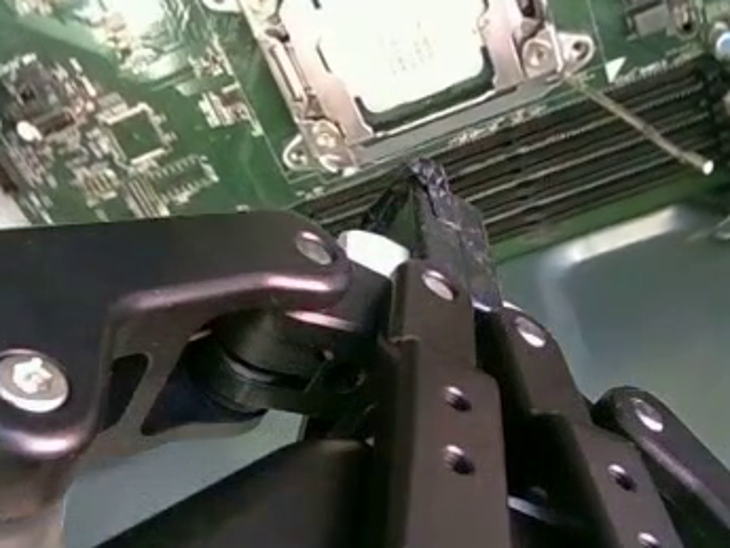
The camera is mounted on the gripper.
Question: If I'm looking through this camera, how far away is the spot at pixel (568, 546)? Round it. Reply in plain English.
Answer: Close to 9 centimetres.

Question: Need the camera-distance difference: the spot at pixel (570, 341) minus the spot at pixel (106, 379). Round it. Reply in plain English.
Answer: The spot at pixel (570, 341) is farther by 17 centimetres.

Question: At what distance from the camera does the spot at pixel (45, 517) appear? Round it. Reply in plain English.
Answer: Roughly 8 centimetres from the viewpoint.

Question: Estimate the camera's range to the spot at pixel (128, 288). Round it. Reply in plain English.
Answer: It's 9 centimetres away.

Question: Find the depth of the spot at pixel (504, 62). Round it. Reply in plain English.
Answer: Maybe 25 centimetres.

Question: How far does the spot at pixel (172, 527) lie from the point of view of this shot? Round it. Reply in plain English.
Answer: Its depth is about 7 centimetres.

